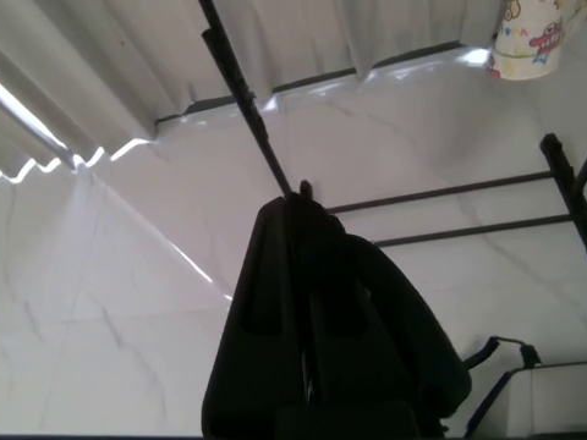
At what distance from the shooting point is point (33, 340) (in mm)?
1360

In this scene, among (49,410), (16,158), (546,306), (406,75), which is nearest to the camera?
(546,306)

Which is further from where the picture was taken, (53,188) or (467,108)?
(53,188)

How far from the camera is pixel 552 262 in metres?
1.072

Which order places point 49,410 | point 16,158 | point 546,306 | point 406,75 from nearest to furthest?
point 546,306 < point 49,410 < point 406,75 < point 16,158

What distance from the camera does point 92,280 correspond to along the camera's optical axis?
141.9 cm

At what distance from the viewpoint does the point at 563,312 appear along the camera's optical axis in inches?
39.74

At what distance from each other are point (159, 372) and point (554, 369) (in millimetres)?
1006

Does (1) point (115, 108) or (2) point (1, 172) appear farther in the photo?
(2) point (1, 172)

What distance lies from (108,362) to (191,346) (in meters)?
0.311

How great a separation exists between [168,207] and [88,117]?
0.541 m

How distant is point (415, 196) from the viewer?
4.130 ft

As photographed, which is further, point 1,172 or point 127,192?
point 1,172

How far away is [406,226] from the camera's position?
3.999ft

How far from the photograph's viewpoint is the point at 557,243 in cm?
109.1

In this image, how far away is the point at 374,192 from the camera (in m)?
1.306

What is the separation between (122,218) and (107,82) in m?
0.529

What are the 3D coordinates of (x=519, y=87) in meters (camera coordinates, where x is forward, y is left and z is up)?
(1.364, -0.732, 0.434)

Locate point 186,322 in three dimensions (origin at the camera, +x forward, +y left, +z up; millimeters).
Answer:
(1239, 344, -328)

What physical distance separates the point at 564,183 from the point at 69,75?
1666mm

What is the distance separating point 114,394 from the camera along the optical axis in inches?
47.15

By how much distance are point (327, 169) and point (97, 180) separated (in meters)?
1.019

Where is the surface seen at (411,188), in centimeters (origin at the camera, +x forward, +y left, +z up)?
(127.9, -36.4, 9.7)
